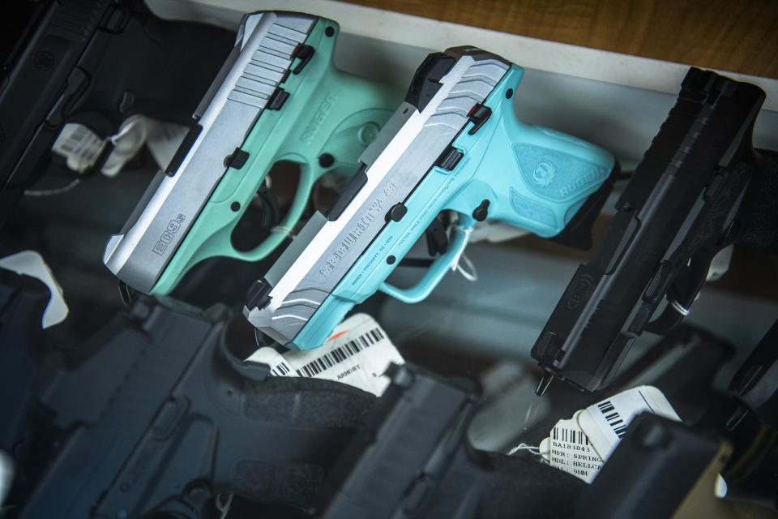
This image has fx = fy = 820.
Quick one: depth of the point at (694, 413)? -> 0.383 m
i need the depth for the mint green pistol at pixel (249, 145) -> 0.355 m
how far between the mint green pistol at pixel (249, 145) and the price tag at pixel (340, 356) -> 0.107 m
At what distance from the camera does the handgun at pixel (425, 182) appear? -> 0.345 m
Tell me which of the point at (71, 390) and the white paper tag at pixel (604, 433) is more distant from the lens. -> The white paper tag at pixel (604, 433)
